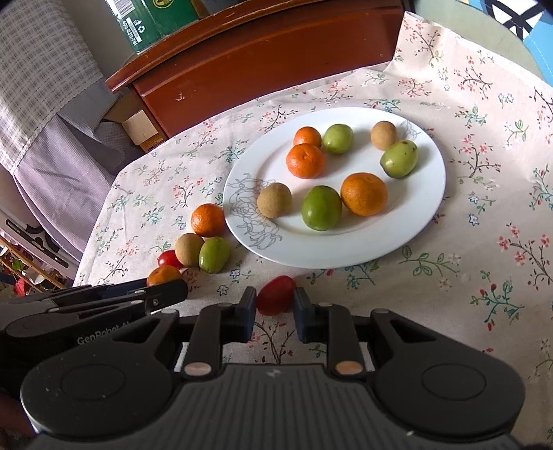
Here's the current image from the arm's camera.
the white plate at (429, 215) ↔ pixel (198, 203) distance = 22.9 cm.
pixel (131, 208) ↔ pixel (164, 324) distance = 32.2 cm.
pixel (216, 284) ↔ pixel (256, 274) distance = 3.6 cm.
pixel (303, 33) ↔ pixel (139, 139) distance = 44.1 cm.
